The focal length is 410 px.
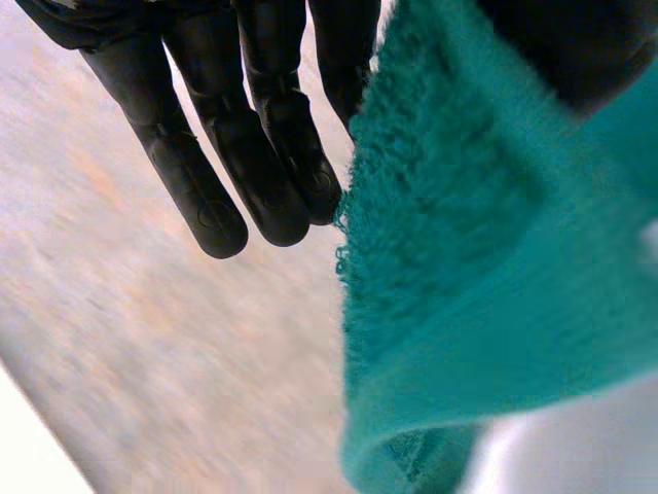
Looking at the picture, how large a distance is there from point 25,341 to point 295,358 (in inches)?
13.80

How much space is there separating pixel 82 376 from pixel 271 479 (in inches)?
10.85

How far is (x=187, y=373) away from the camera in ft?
1.709

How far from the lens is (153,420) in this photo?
51.1 cm

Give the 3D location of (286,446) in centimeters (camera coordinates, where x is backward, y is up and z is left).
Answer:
(-51.6, -25.1, 5.6)

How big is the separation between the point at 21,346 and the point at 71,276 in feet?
0.352

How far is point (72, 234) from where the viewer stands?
1.759ft

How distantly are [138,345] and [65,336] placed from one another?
0.311ft

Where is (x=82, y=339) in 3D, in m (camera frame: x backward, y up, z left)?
(-0.519, -0.115, 0.321)

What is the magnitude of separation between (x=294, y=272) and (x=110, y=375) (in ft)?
0.887

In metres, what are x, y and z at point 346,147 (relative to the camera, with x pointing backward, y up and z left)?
(-0.590, 0.150, -0.025)

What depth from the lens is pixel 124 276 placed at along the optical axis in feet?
1.748

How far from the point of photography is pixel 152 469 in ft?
1.650

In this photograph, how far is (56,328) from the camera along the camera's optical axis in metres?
0.520

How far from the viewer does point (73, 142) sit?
55.3 cm

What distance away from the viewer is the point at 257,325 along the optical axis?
0.533 m

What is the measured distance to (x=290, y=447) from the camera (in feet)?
1.693

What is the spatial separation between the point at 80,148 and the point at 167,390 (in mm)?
350
